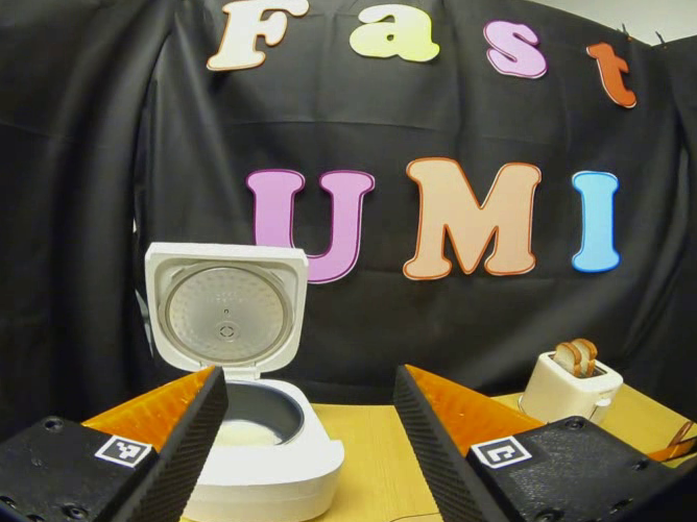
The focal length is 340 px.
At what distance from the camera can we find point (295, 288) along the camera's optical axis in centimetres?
49.8

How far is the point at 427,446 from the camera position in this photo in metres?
0.101

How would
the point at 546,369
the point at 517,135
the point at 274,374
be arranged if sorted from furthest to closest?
1. the point at 274,374
2. the point at 517,135
3. the point at 546,369

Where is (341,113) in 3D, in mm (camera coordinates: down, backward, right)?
(-416, -755, -10)

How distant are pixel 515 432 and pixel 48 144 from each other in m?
0.758

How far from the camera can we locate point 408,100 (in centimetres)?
73.9

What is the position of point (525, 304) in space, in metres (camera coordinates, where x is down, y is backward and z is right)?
(0.143, -0.799, 0.472)

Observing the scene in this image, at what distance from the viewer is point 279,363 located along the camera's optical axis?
1.771 ft

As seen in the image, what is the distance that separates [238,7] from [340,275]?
987 mm

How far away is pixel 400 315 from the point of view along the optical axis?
0.827 meters

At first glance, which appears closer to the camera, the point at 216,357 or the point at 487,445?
the point at 487,445

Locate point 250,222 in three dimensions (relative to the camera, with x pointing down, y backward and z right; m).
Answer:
(-0.111, -0.830, -0.252)

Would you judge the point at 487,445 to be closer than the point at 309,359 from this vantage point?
Yes

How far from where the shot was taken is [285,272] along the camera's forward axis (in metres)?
0.484

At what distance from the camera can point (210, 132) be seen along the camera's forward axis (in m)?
0.772

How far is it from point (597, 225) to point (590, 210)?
54mm

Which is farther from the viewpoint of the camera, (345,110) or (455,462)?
(345,110)

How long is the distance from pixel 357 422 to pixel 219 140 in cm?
86.1

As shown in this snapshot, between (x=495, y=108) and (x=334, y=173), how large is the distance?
0.477 meters

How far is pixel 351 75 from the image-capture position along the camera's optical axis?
73.9 centimetres

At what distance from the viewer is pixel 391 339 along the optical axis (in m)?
0.838

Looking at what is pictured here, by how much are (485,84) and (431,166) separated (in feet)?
1.054

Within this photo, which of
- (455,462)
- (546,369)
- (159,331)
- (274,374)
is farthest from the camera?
(274,374)
